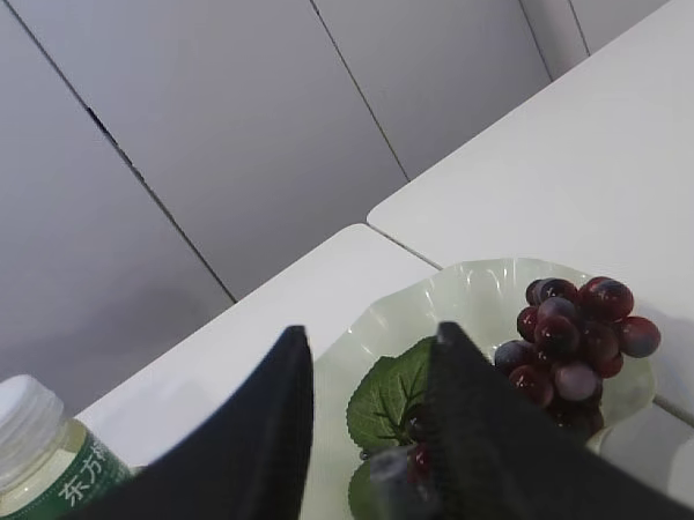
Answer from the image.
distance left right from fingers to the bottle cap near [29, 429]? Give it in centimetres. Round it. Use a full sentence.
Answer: The TCP must translate sideways to align with the bottle cap near [29, 429], by 12 centimetres to the left.
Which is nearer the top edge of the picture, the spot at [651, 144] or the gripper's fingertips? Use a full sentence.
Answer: The spot at [651, 144] is closer to the top edge than the gripper's fingertips.
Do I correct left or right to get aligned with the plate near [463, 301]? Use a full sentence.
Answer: With the gripper as reference, the plate near [463, 301] sits to the right.
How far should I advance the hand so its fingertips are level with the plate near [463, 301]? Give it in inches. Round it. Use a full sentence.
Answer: In the gripper's forward direction, the gap from the tips to the plate near [463, 301] measures 10 inches.
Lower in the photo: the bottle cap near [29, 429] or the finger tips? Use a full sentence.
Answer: The bottle cap near [29, 429] is lower in the photo.
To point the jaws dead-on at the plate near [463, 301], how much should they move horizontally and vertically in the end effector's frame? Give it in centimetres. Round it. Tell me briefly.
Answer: Move 7 centimetres to the right and 15 centimetres down.
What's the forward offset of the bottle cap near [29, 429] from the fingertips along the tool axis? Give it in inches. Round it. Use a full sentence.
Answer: Moving straight along its axis, the tool tip reaches the level of the bottle cap near [29, 429] after 2 inches.
